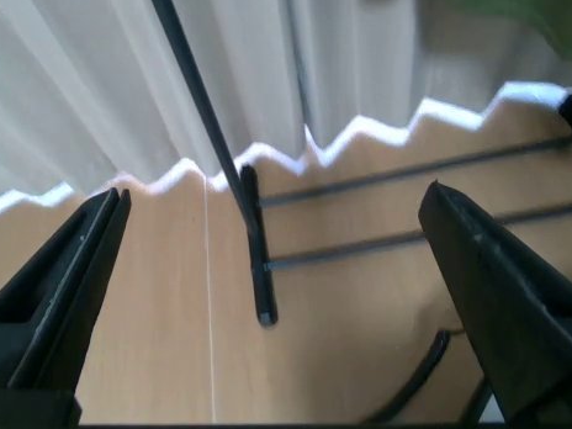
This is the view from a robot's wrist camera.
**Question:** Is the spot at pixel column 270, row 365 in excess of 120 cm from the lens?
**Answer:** No

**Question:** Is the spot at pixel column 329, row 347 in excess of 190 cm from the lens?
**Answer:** No

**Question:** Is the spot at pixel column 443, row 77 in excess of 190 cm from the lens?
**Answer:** No

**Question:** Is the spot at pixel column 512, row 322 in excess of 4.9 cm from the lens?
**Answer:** Yes

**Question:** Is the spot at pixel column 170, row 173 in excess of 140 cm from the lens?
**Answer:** No

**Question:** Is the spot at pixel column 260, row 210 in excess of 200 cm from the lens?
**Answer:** No

